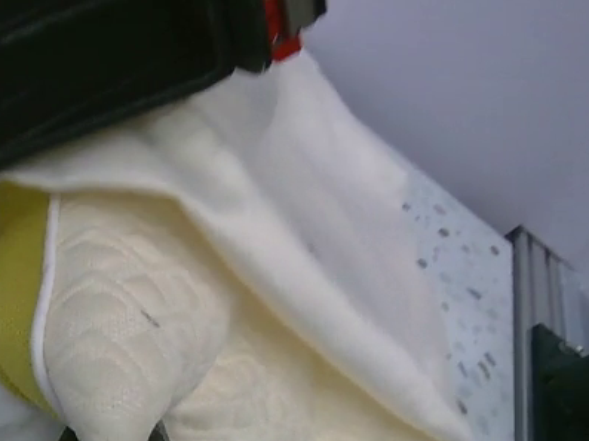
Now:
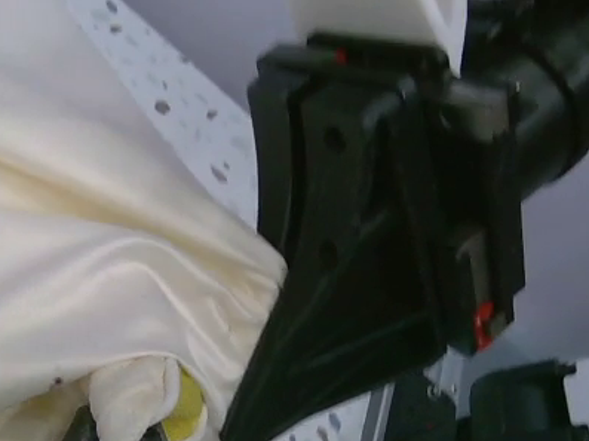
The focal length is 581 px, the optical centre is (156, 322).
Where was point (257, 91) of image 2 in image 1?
moved
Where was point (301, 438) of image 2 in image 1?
[468, 367]
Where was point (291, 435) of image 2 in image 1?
[459, 362]
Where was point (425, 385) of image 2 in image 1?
[555, 342]
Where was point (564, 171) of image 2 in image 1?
out of view
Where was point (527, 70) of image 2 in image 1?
out of view
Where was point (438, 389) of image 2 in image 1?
[567, 347]
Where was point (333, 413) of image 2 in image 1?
[486, 354]
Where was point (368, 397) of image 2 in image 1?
[510, 347]
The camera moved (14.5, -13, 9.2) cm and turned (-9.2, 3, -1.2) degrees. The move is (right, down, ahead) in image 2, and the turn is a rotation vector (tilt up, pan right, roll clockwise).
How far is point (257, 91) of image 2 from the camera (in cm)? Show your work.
Same point in image 1: it moved, so can't triangulate
Depth ≈ 16.9 cm
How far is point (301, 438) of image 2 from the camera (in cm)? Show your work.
Same point in image 1: (468, 367)
Lens distortion: small
Without the rotation = (468, 367) rotated by (9.2, -3, 1.2) degrees = (430, 280)
Disparity in y = 280 - 438 = -158 px
Pixels from centre = 280 - 322 = -42 px
Depth = (focal length * move down - pixels from centre * move ahead) / disparity = (581 * (-13) - (-42) * 9.2) / (-158) = (-7553 - (-386.4)) / (-158) = -7166.6 / (-158) = 45.4 cm
